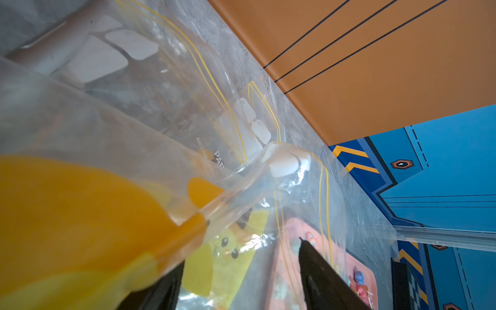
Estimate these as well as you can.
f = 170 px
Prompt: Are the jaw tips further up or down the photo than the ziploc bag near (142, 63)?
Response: In the photo, the jaw tips appear further down.

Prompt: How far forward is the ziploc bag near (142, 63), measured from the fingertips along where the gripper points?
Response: The ziploc bag near (142, 63): 14.0 cm.

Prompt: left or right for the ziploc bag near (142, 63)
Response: Left, no doubt.

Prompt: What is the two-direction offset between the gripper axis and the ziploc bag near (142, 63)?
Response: You'd move 10.6 cm to the left and 8.3 cm up.

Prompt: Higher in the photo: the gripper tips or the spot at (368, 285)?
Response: In the photo, the gripper tips appear higher than the spot at (368, 285).

